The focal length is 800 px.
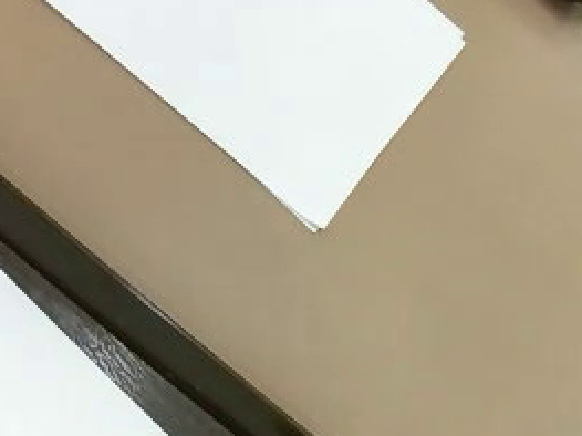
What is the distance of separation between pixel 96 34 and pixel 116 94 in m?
0.042

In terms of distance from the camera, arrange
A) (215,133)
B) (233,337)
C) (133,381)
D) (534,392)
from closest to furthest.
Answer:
(133,381) < (233,337) < (215,133) < (534,392)

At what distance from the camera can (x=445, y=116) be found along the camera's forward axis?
551 millimetres

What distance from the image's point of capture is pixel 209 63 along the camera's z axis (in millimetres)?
486

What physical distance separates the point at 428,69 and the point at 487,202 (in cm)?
10.3

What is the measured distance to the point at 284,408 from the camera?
0.432 metres

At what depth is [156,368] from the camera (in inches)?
15.87

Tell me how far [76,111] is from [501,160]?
0.976 ft

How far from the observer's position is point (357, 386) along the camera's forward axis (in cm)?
45.5

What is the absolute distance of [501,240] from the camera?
0.535 meters

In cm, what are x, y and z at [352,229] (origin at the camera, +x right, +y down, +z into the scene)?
(3.8, 0.7, 48.8)

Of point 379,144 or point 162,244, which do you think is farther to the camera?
point 379,144

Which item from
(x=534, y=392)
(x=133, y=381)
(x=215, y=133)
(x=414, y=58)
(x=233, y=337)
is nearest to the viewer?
(x=133, y=381)

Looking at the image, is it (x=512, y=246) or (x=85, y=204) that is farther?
(x=512, y=246)

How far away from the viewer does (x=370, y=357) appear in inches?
18.26

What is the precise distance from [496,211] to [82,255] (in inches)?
11.44

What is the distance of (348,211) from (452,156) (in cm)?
9.9

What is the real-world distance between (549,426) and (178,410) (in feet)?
0.840

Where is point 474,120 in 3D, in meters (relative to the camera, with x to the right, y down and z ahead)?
(0.132, -0.069, 0.561)

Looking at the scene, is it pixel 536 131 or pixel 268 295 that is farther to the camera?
pixel 536 131

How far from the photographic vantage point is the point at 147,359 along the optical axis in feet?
1.320

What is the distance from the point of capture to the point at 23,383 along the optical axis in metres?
0.374

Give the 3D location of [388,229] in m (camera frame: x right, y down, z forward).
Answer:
(0.061, 0.007, 0.499)
